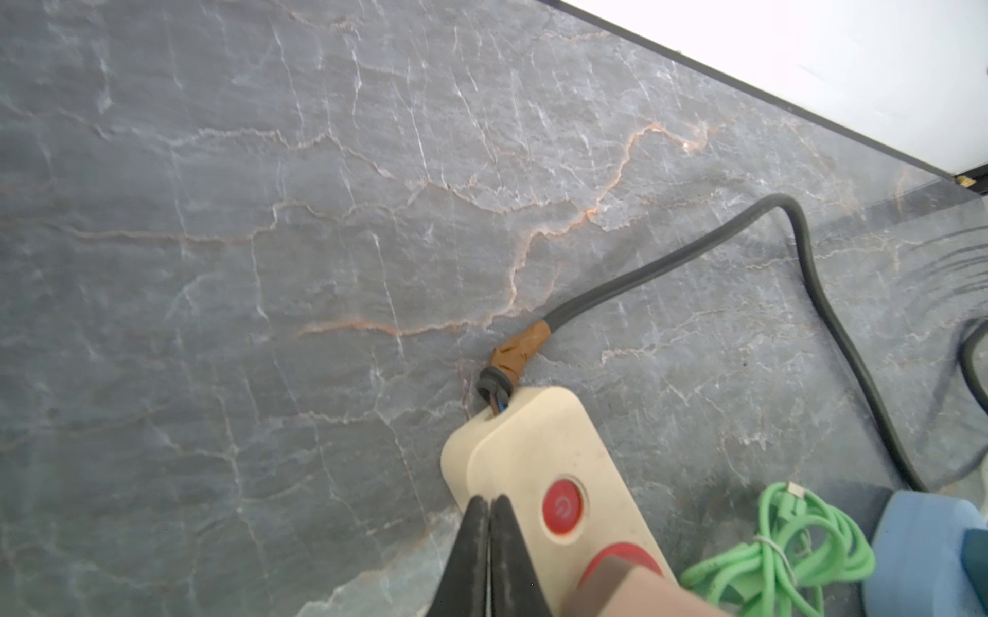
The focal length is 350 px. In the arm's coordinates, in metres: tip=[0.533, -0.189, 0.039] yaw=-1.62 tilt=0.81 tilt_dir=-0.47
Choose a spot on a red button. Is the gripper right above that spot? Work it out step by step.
Red button: pixel (564, 502)
Where the gripper would land: (459, 487)
Gap right in the picture ~ 0.024 m
Gap up in the picture ~ -0.001 m
Picture right, in the arm's axes = (cos(yaw), sin(yaw)) = (cos(-1.62), sin(-1.62)) = (-0.049, -0.999)
Picture up, in the arm's axes = (-sin(yaw), cos(yaw)) = (0.999, -0.049)
Move = gap right * picture right + gap up * picture up = 0.024 * (-0.049, -0.999) + (-0.001) * (0.999, -0.049) = (-0.002, -0.024) m
Goal = tip + move = (0.533, -0.189) + (-0.002, -0.024) = (0.531, -0.213) m
Length of the move = sqrt((-0.002)**2 + (-0.024)**2) = 0.024 m
Lined up (within 0.02 m)? 0.024 >= 0.02, so no
